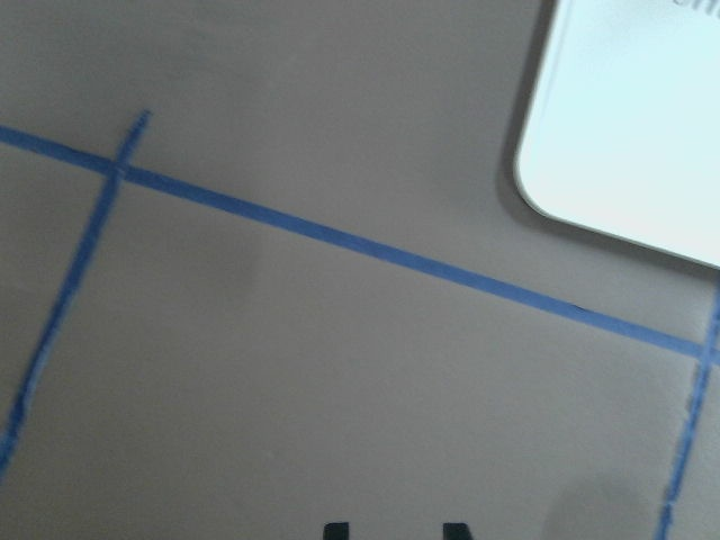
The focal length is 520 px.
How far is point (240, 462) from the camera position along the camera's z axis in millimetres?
303

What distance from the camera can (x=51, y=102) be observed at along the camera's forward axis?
0.301m

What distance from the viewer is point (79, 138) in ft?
0.989

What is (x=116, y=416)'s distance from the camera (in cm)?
29.4

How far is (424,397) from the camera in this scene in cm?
32.2

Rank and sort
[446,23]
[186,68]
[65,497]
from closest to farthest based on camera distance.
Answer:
[65,497], [186,68], [446,23]

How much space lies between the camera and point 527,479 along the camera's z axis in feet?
1.075

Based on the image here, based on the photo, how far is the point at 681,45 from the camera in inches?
14.43

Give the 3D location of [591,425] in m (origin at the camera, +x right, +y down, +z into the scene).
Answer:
(0.148, 0.098, 0.337)

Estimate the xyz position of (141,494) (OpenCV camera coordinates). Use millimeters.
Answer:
(-123, 124, 293)

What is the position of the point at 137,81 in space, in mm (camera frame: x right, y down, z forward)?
(-132, -113, 309)

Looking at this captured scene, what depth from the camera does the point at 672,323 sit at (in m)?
0.350

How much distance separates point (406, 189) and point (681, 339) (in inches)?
8.32

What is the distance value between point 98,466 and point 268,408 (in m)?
0.097

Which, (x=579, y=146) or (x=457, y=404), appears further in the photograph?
(x=579, y=146)

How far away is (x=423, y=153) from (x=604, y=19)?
16.4cm

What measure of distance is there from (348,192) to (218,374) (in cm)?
13.3

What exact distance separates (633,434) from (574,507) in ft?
0.203

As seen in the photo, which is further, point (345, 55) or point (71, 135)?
point (345, 55)

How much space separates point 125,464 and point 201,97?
21.7 cm

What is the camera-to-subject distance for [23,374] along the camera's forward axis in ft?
0.943

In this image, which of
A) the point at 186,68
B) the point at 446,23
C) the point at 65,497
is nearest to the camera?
the point at 65,497
